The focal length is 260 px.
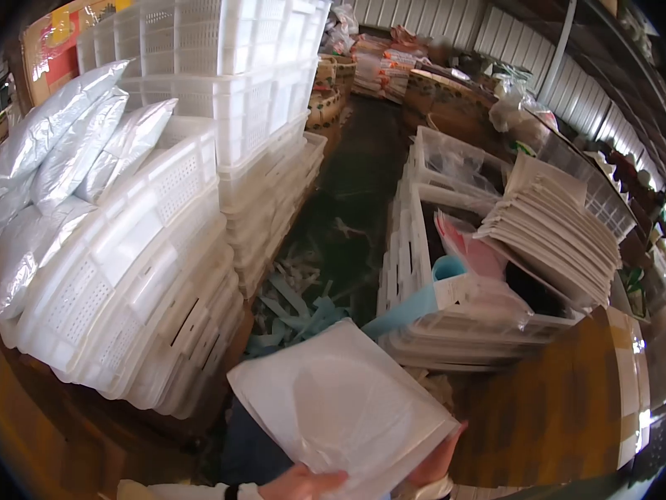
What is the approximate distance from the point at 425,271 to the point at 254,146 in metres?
0.416

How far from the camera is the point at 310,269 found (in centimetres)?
109.0

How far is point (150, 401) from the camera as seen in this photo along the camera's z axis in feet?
1.025

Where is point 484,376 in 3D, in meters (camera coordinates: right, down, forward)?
(0.433, 0.359, 0.573)

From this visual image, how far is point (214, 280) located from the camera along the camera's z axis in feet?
1.649

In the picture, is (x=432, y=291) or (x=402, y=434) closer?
(x=402, y=434)

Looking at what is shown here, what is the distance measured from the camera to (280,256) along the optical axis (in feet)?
3.677

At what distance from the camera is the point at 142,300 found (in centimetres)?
27.8

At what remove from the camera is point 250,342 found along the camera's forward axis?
0.814 m

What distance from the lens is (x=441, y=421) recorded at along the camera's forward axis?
0.261 meters

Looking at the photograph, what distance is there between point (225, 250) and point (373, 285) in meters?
0.695

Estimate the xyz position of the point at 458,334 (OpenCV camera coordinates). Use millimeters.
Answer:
(276, 183, 491)

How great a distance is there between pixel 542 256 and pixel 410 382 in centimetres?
33.4

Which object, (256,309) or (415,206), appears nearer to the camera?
(415,206)

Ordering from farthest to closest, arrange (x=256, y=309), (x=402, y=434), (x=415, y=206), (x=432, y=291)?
(x=256, y=309) > (x=415, y=206) > (x=432, y=291) > (x=402, y=434)

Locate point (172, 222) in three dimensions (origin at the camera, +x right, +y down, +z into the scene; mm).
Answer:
(-230, -40, 313)

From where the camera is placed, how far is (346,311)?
95.3 centimetres

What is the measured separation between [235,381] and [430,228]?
1.770ft

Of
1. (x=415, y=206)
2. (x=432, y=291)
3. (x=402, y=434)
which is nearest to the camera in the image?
(x=402, y=434)

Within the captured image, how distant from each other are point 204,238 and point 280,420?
32.0cm

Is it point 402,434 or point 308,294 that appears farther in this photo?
point 308,294

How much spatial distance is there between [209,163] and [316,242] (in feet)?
2.861

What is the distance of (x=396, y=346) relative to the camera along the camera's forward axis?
0.573 m
